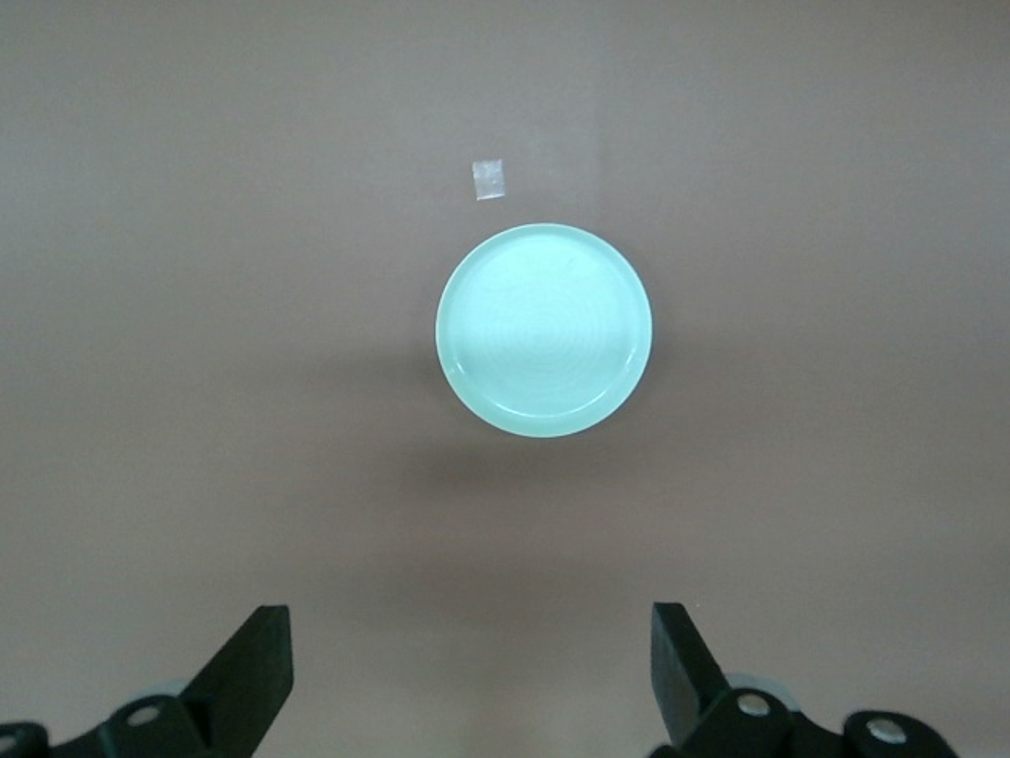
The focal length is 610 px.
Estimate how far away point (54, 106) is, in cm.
49.6
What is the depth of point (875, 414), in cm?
55.0
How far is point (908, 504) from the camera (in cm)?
57.0
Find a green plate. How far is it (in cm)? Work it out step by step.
Pixel: (545, 319)
Opposite edges: (436, 330), (650, 330)
Span in pixels = 650 - 436 = 214 px
Physical span ≈ 18.4 cm
Depth = focal length × physical span / span in pixels = 610 × 18.4 / 214 = 52.4 cm
